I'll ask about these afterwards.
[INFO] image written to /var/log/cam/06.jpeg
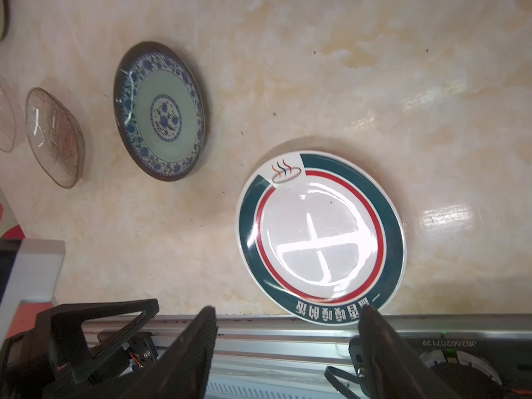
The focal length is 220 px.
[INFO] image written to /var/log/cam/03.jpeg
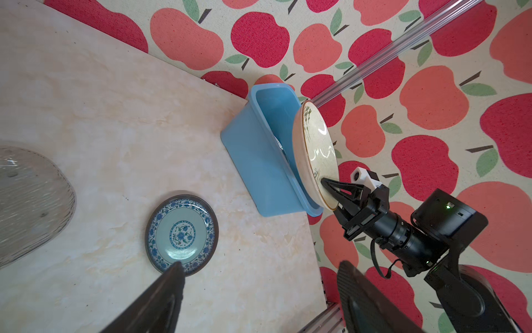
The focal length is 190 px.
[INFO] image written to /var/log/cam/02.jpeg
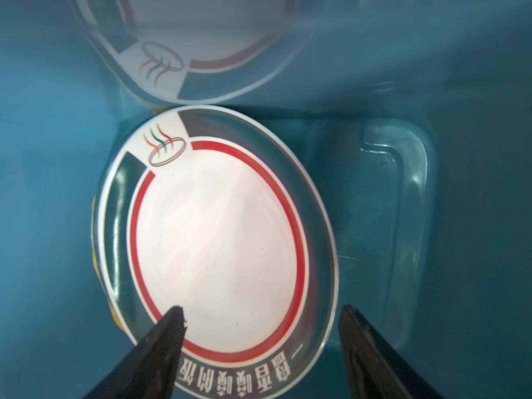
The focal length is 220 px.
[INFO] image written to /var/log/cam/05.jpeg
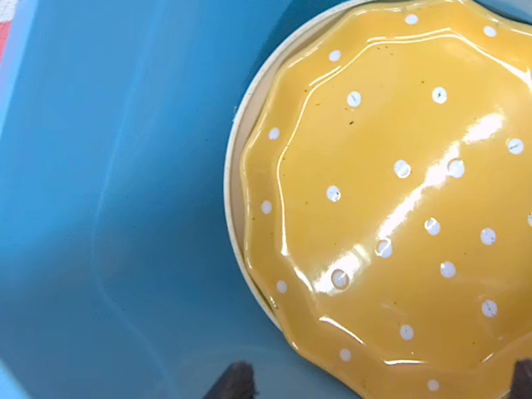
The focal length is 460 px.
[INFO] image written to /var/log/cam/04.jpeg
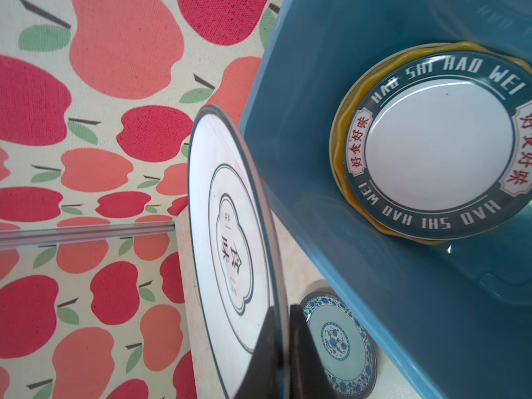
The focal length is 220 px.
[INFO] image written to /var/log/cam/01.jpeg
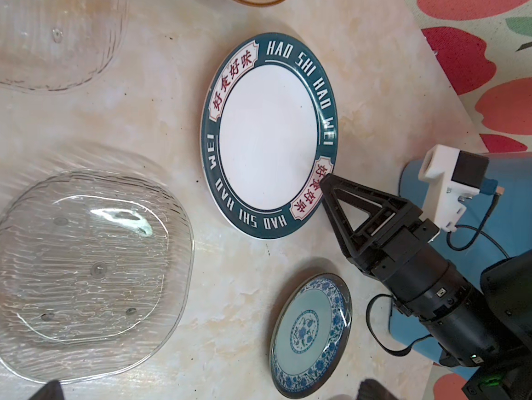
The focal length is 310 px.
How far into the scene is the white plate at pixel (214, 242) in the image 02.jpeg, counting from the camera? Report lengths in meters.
0.153 m.
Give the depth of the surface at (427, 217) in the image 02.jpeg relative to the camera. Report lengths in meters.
0.157 m.
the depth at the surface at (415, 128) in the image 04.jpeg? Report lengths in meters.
0.236 m.
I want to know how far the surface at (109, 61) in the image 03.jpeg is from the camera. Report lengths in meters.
0.412 m.
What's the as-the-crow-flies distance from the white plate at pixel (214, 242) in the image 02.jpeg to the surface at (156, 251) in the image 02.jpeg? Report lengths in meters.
0.051 m.
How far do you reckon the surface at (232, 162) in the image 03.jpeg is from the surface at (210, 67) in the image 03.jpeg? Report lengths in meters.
0.291 m.
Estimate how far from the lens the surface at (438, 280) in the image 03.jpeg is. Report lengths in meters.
0.266 m.
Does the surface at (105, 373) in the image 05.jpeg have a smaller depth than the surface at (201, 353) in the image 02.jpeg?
No.
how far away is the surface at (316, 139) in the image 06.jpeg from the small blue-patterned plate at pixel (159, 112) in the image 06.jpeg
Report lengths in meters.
0.209 m.
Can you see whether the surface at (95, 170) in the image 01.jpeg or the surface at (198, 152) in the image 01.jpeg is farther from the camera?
The surface at (198, 152) in the image 01.jpeg.
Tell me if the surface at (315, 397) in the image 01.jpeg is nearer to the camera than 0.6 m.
Yes.
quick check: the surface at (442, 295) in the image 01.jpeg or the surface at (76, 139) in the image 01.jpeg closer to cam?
The surface at (76, 139) in the image 01.jpeg.
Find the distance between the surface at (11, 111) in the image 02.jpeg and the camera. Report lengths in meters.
0.142 m.
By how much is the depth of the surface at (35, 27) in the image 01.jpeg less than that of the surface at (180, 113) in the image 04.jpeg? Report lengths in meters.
0.291 m.
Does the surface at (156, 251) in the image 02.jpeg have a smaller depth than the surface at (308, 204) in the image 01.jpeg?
Yes.
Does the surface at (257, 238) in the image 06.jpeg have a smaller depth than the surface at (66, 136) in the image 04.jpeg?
Yes.
